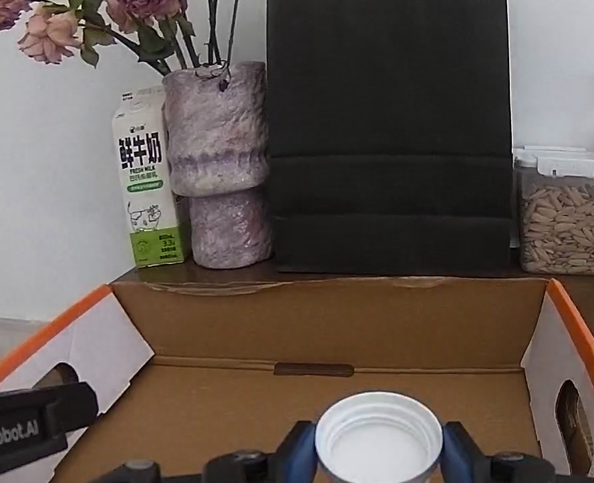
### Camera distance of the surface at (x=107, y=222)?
roughly 0.782 meters

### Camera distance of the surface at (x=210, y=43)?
roughly 0.509 meters

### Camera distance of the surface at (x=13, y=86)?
roughly 0.780 meters

